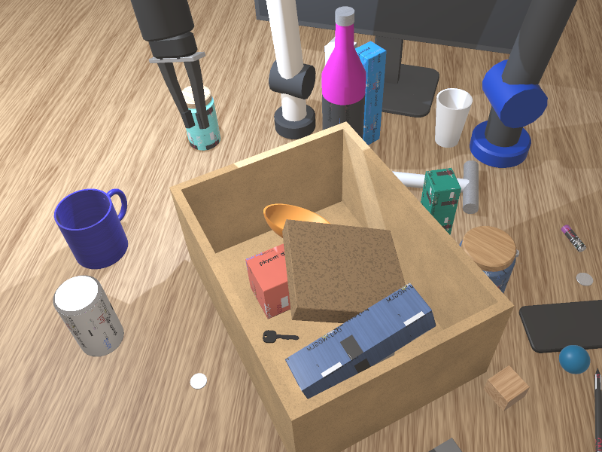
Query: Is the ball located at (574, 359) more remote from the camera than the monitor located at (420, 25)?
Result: no
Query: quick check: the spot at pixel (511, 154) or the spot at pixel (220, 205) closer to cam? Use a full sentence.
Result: Between the spot at pixel (220, 205) and the spot at pixel (511, 154), the nearer to the camera turns out to be the spot at pixel (220, 205).
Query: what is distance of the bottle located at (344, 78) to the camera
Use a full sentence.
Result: The bottle located at (344, 78) sits 0.969 m from the camera.
